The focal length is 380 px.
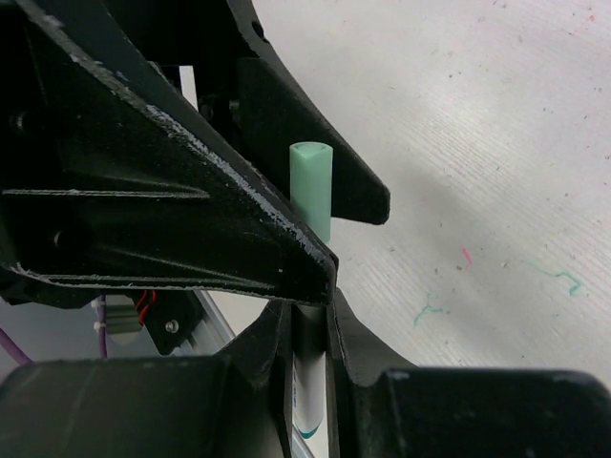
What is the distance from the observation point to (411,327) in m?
0.273

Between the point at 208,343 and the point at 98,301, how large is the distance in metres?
0.182

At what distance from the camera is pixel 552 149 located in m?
0.242

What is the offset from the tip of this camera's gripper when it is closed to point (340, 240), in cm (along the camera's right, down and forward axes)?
(2.4, -1.3, 16.2)

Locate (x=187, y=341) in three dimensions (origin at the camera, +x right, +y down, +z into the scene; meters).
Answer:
(-0.128, 0.109, 0.383)

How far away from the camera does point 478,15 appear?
276 mm

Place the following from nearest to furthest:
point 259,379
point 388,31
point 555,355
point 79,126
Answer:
point 259,379 < point 79,126 < point 555,355 < point 388,31

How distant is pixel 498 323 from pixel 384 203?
0.168 m

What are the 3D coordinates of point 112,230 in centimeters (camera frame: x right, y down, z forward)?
(-5.2, -0.1, 9.6)

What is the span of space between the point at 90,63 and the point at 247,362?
67 millimetres

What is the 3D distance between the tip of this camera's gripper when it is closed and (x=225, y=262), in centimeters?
6.5

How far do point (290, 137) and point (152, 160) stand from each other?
5.8 centimetres

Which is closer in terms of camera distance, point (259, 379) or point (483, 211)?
point (259, 379)

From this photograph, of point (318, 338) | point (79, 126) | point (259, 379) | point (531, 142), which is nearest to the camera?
point (259, 379)

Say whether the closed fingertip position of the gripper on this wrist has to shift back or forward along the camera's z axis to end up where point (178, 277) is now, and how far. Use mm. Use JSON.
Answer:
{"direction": "back", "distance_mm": 58}

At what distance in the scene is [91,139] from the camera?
0.086 metres

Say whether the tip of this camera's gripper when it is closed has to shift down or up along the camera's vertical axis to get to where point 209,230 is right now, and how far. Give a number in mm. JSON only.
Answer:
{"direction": "up", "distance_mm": 19}

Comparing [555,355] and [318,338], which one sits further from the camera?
[555,355]

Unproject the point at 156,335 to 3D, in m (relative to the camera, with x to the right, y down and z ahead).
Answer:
(-0.165, 0.105, 0.391)

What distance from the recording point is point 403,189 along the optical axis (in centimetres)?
29.0

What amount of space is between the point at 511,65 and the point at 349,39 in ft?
0.456

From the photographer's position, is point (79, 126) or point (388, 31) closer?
point (79, 126)

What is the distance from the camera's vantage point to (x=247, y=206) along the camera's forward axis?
0.263ft

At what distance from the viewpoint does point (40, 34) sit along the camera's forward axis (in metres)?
0.077

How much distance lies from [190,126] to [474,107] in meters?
0.248

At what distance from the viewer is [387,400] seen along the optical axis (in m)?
0.039

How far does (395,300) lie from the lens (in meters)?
0.282
